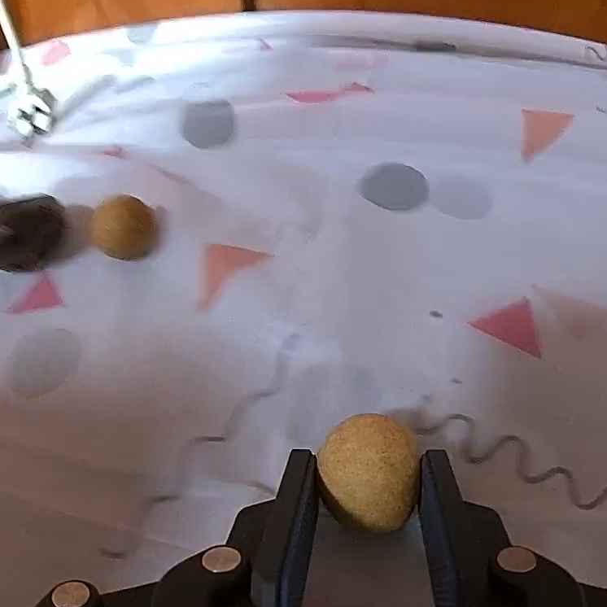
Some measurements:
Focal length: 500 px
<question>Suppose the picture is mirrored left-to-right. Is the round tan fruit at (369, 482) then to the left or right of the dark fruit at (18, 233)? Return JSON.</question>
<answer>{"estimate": "left"}</answer>
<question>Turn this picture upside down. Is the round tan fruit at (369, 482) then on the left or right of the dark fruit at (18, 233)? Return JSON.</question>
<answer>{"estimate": "left"}</answer>
